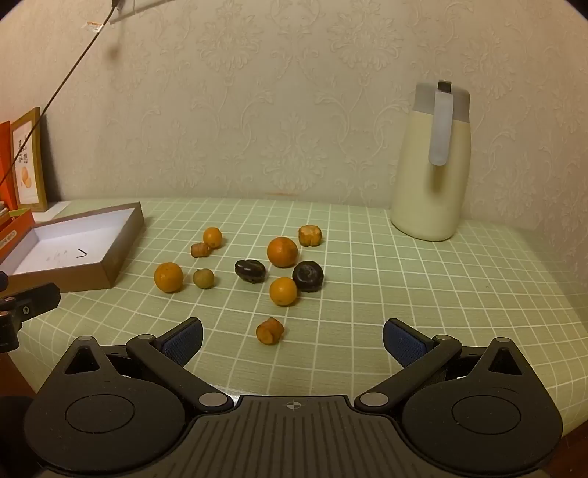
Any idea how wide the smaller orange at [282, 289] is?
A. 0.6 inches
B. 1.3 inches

B

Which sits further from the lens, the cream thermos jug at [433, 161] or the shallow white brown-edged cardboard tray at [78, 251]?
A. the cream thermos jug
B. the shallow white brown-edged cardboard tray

B

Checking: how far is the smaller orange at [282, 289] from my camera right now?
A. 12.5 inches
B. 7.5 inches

A

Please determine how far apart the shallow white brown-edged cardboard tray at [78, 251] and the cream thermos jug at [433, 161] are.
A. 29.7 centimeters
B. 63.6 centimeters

B

